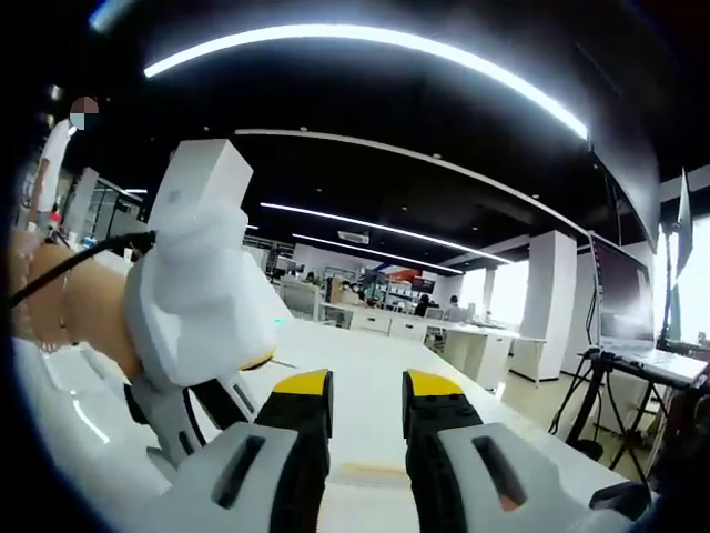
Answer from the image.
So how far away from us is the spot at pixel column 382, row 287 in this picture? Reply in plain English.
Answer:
The spot at pixel column 382, row 287 lies at roughly 16.2 ft from the camera.
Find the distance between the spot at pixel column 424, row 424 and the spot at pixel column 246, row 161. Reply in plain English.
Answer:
Taking depth into account, the spot at pixel column 424, row 424 and the spot at pixel column 246, row 161 are 14.3 ft apart.
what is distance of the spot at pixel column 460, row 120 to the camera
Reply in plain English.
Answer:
Seen from the camera, the spot at pixel column 460, row 120 lies at a depth of 6.7 ft.
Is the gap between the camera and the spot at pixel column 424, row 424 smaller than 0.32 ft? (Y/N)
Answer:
Y.
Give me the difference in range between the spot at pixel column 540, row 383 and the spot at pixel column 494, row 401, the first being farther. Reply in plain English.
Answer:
How much farther the spot at pixel column 540, row 383 is than the spot at pixel column 494, row 401 from the camera: 7.8 ft.
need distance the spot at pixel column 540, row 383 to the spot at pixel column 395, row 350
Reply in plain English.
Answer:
The 3D distance between the spot at pixel column 540, row 383 and the spot at pixel column 395, row 350 comes to 12.3 ft.
